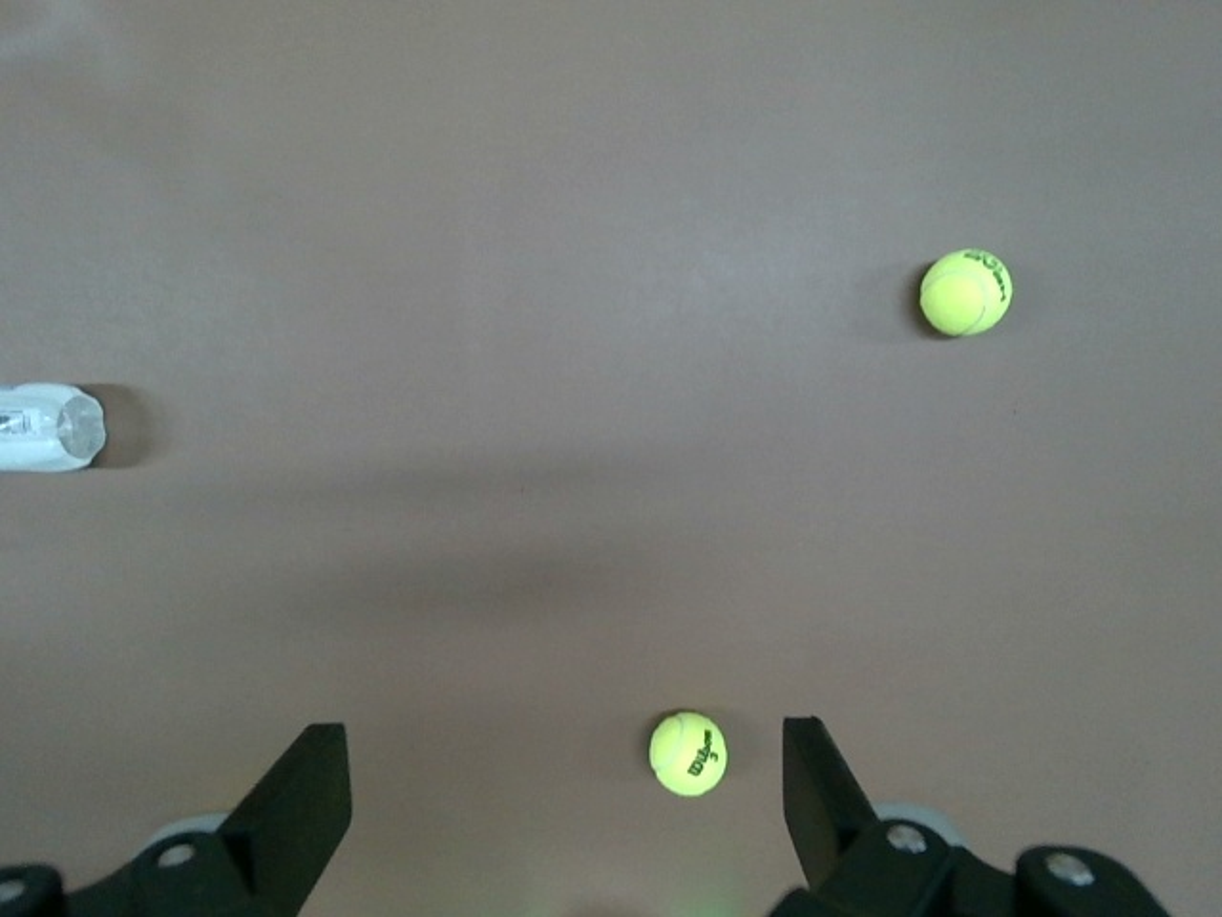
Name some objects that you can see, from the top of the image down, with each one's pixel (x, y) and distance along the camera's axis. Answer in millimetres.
1. yellow tennis ball: [969, 291]; 566 mm
2. white plastic bottle: [42, 426]; 599 mm
3. yellow tennis ball: [688, 755]; 631 mm

